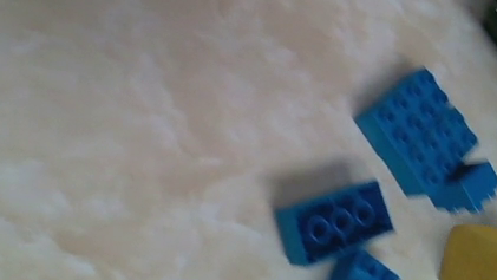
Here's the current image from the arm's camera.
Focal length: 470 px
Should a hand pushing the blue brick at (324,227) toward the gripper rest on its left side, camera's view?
no
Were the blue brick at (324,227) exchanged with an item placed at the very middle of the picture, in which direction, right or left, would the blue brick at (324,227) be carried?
left
